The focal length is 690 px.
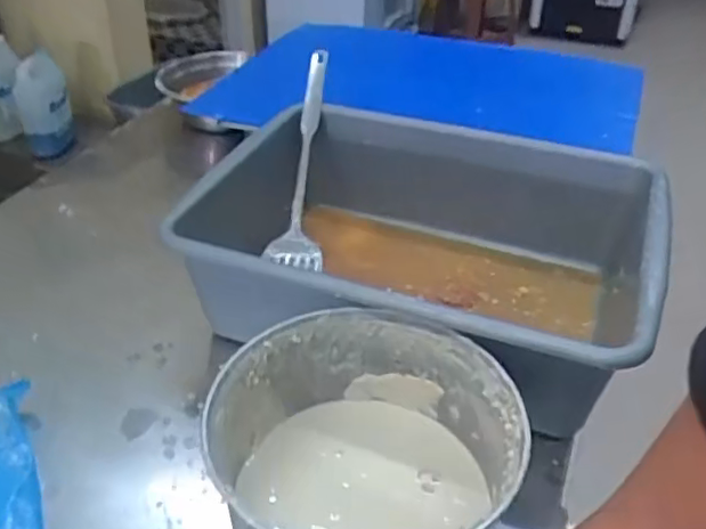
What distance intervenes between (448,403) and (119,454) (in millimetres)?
301

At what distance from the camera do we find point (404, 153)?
853mm

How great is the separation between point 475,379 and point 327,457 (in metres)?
0.148

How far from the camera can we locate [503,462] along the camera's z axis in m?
0.509

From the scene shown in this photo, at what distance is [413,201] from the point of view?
87.5 cm

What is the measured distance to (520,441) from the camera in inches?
19.45

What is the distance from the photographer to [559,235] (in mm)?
828

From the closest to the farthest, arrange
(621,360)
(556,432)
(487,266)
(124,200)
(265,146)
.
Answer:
(621,360), (556,432), (265,146), (487,266), (124,200)

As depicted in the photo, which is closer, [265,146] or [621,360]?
[621,360]

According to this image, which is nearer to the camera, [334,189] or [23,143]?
[334,189]

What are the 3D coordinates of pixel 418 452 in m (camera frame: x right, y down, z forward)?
(0.057, 0.165, 0.613)

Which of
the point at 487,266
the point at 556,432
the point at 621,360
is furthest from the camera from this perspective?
the point at 487,266

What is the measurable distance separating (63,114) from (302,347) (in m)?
1.926

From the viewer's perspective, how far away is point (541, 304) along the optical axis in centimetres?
79.0

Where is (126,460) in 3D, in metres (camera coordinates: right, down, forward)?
(-0.204, 0.176, 0.620)

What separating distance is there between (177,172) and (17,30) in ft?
5.143

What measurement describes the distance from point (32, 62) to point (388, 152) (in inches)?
68.75

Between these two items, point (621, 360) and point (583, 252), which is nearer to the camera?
point (621, 360)

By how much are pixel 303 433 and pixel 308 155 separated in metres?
0.367

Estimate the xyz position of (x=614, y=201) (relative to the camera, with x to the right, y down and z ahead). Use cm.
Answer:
(29.3, -7.1, 78.6)

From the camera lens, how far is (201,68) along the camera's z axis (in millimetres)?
1200

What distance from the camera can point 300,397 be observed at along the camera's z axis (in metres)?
0.637

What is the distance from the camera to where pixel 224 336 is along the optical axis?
2.431 ft
